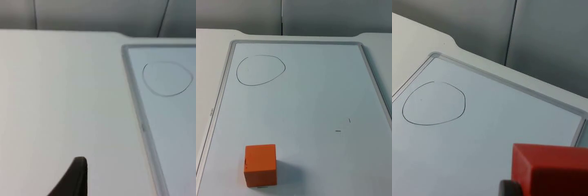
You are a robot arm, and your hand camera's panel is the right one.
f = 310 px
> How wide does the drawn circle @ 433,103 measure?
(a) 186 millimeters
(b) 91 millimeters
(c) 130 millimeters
c
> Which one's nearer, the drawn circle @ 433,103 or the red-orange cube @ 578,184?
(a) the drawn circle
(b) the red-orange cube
b
